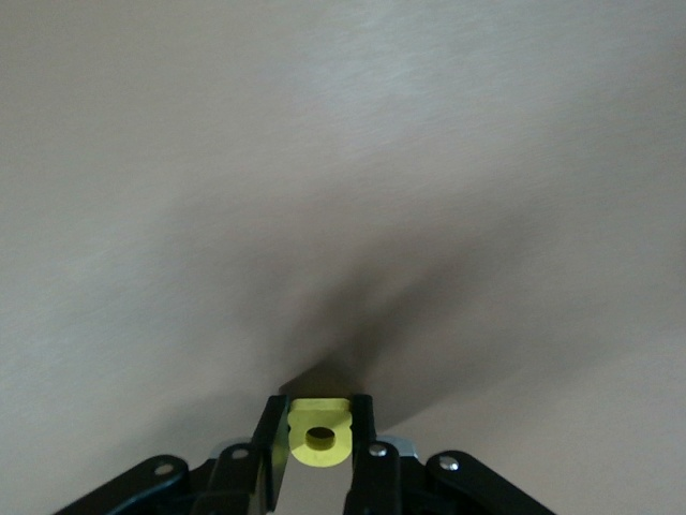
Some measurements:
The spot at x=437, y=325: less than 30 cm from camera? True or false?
True.
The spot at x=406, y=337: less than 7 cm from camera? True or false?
False.
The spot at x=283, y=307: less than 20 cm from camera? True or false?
True.
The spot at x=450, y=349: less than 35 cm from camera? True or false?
True.
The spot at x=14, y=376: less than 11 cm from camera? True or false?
False.
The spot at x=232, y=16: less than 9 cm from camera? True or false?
False.
